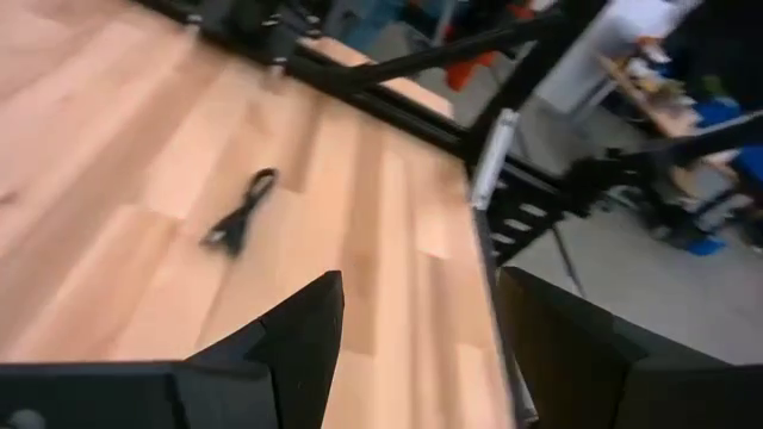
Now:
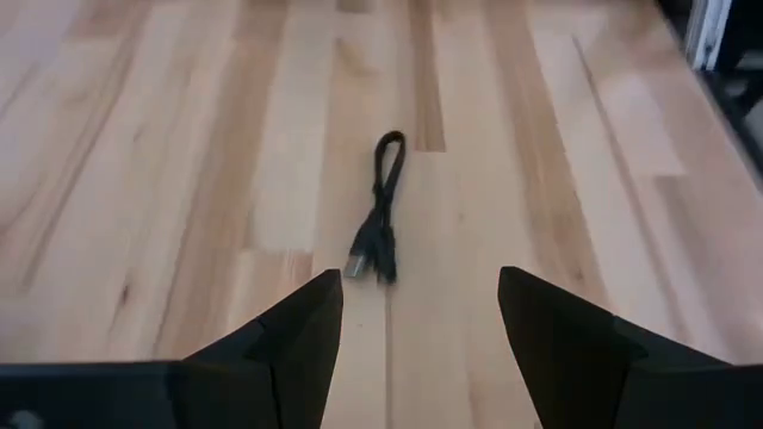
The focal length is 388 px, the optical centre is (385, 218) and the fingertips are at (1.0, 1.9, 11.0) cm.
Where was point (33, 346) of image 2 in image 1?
out of view
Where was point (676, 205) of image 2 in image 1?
[437, 274]
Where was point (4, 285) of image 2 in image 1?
out of view
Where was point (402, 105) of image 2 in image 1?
[283, 158]
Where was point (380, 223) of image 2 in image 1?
[241, 218]
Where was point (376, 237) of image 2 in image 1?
[235, 225]
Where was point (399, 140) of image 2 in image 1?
[273, 176]
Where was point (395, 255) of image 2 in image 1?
[242, 240]
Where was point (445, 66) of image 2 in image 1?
[321, 147]
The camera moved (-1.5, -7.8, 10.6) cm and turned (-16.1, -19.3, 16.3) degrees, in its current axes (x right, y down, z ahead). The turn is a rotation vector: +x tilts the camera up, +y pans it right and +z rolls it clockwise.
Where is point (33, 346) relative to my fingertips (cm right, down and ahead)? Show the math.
In image 1: out of view, so can't triangulate
Depth ≈ 20.0 cm
Right of the camera ≈ -18.4 cm
Down from the camera ≈ 6.7 cm
Offset = (right, down, depth) - fingertips = (-18.4, 6.7, 20.0) - (1.0, 1.9, 11.0) = (-19.4, 4.8, 9.0) cm
Between the fingers? no
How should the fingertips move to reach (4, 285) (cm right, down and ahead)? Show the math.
In image 1: out of view, so can't triangulate
Depth ≈ 21.4 cm
Right of the camera ≈ -21.3 cm
Down from the camera ≈ 3.8 cm
Offset = (right, down, depth) - fingertips = (-21.3, 3.8, 21.4) - (1.0, 1.9, 11.0) = (-22.3, 1.9, 10.4) cm
Between the fingers? no
